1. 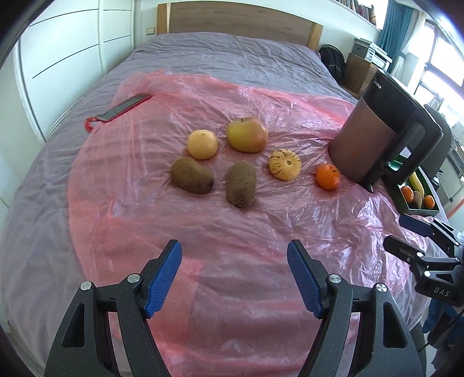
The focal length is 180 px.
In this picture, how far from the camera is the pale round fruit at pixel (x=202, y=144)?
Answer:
26.9 cm
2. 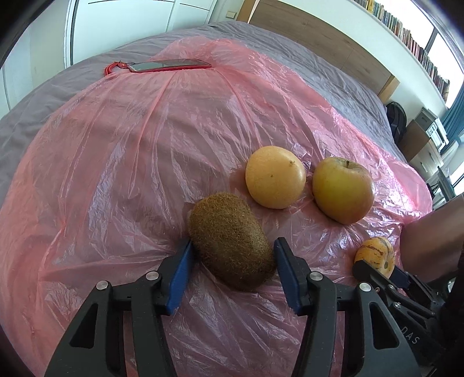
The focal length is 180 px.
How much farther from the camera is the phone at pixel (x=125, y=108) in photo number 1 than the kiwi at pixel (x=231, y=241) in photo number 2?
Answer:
26.9 cm
